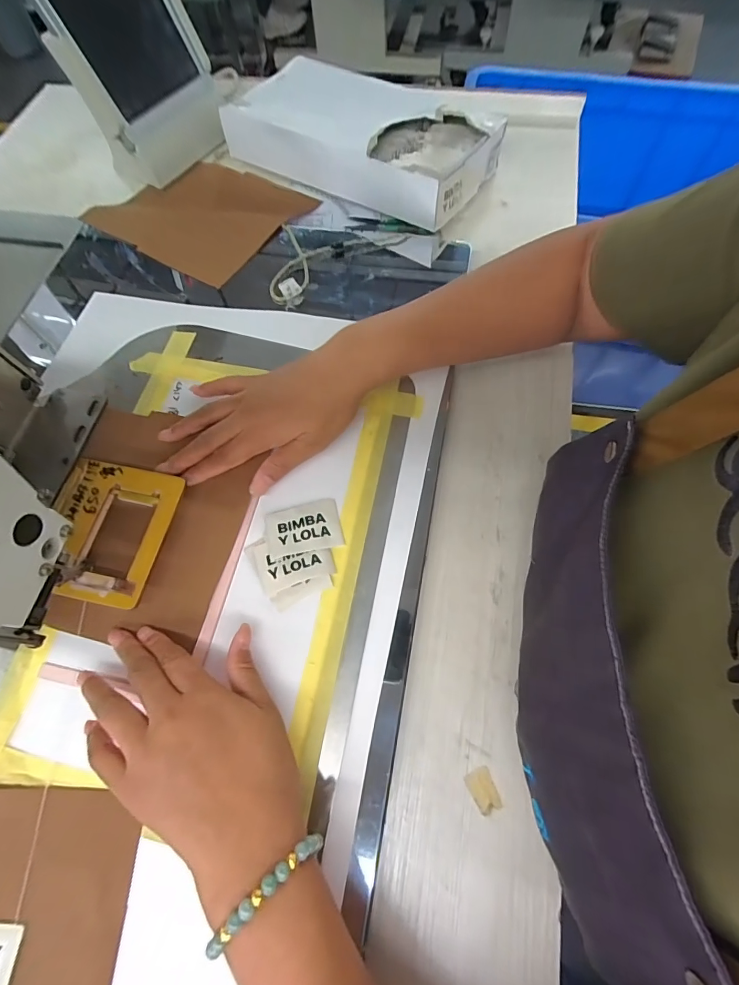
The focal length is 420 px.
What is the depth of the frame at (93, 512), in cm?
32.2
